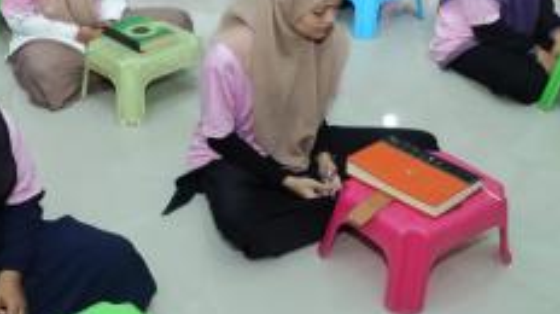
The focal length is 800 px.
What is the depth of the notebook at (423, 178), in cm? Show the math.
Endpoints: (359, 150), (463, 201)
Actual size ≈ 32.2 cm
Size in the image = √((463 − 359)² + (201 − 150)²) = 116 px
Depth = focal length × actual size ÷ size in the image = 800 × 32.2 ÷ 116 = 222.1 cm
